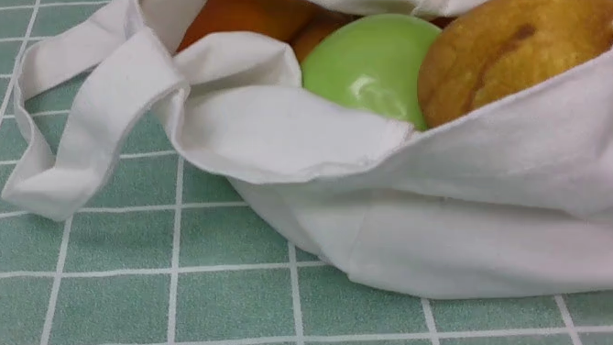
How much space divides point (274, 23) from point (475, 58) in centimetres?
10.8

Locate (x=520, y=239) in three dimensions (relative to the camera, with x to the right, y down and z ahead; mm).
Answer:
(68, 21, 273)

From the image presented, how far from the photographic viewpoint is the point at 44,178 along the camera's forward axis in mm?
297

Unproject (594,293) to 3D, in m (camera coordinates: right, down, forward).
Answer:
(0.103, 0.044, 0.314)

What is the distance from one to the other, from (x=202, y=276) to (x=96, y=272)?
1.67 inches

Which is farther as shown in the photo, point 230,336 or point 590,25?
point 230,336

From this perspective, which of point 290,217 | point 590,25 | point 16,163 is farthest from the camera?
point 16,163

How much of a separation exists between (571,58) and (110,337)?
0.579ft

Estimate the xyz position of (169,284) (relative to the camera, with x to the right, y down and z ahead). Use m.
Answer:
(-0.053, 0.043, 0.313)

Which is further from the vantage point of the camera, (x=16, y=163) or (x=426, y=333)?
(x=16, y=163)

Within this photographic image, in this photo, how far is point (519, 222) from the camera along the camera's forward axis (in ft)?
0.886

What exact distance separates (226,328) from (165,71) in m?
0.096

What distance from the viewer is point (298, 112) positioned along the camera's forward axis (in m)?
0.282

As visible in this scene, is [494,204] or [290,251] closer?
[494,204]

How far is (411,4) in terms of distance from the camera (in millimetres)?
335

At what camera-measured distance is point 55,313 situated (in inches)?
11.84

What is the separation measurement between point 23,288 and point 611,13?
22.2cm

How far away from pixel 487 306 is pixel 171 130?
0.433ft

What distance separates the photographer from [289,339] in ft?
0.962

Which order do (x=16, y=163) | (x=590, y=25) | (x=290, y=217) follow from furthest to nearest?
(x=16, y=163)
(x=290, y=217)
(x=590, y=25)

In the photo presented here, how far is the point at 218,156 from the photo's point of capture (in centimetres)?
27.5

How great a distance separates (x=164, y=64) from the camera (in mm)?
270

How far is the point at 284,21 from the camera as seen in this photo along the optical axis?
0.344 metres
